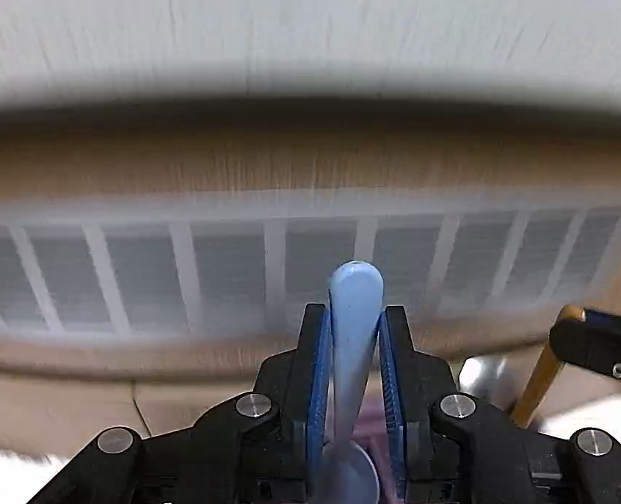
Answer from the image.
From the camera's point of view, which is nearer: point (319, 415) or point (32, 485)?
Point (319, 415)
From the camera's point of view, which is nearer: point (296, 28) or point (365, 106)?
Point (296, 28)
From the camera's point of view, which is nearer: point (567, 123) or point (561, 85)?
Point (561, 85)
If you stretched a string from point (561, 85) straight to point (365, 106), how long would it be, in inches?
Approximately 2.8 inches
Calculate the distance from point (531, 160) to point (567, 123). Answer in inches.
Approximately 0.9 inches
Distance of point (319, 415) relative to point (32, 485), in inches?
Approximately 12.4 inches
Report the depth value at point (531, 160). Answer in inches.
Approximately 7.0 inches
